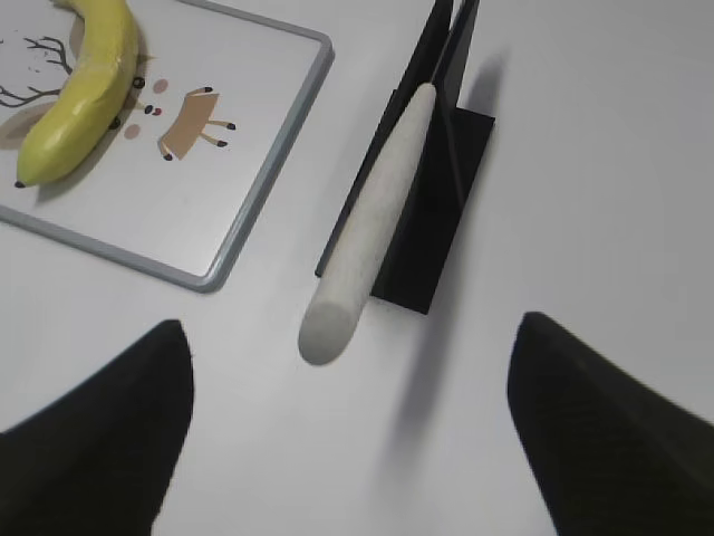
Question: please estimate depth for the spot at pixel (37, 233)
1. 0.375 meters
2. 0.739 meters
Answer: 1. 0.375 meters

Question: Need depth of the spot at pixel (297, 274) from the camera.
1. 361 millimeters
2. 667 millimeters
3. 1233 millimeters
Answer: 1. 361 millimeters

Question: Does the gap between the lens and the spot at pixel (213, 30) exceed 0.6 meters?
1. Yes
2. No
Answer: 2. No

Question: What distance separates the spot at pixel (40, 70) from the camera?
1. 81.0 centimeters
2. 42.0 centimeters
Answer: 2. 42.0 centimeters

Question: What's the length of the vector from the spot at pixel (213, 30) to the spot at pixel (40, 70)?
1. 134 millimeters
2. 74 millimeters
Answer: 1. 134 millimeters

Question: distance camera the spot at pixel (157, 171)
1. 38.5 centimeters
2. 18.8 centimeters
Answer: 1. 38.5 centimeters

